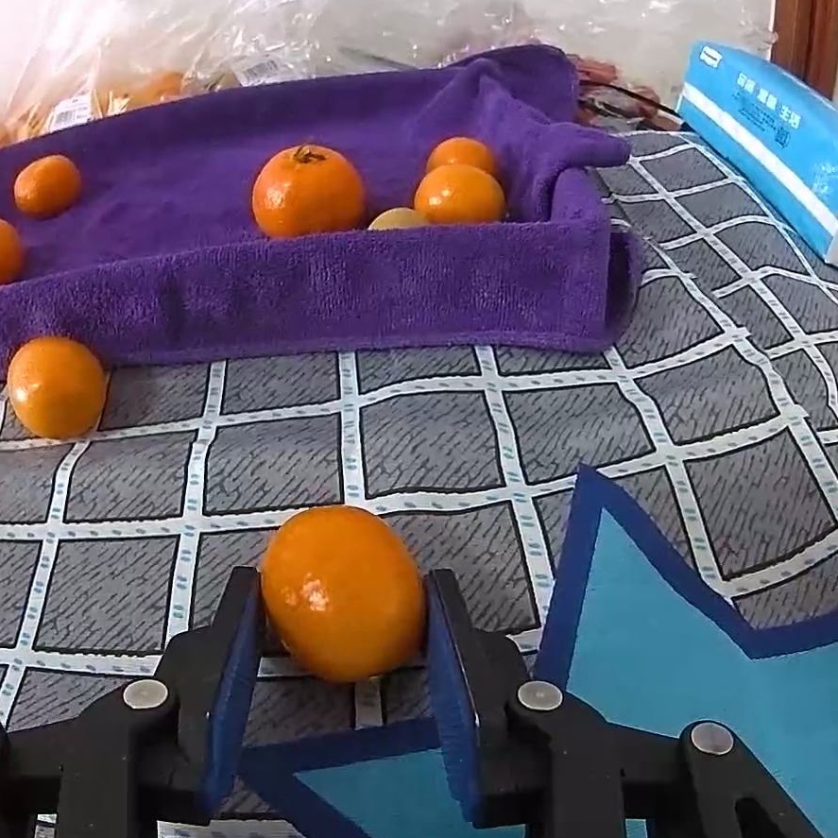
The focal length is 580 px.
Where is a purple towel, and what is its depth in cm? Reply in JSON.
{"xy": [155, 269], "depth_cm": 16.8}
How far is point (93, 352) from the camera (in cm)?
18.8
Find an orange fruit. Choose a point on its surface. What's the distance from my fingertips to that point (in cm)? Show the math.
Where the fingertips would meet: at (347, 598), depth ≈ 12.9 cm
Orange fruit: at (344, 602), depth ≈ 10.1 cm
Ahead = object depth - fingertip depth = 10.1 - 12.9 = -2.8 cm
Right of the fingertips ≈ -0.1 cm
Down from the fingertips ≈ -0.7 cm
Total distance = √(ahead² + right² + down²) = √((-2.8)² + (-0.1)² + (-0.7)²) = 2.9 cm
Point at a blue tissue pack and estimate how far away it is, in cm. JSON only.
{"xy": [738, 98], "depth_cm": 21.6}
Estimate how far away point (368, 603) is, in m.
0.101
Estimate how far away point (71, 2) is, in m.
0.320
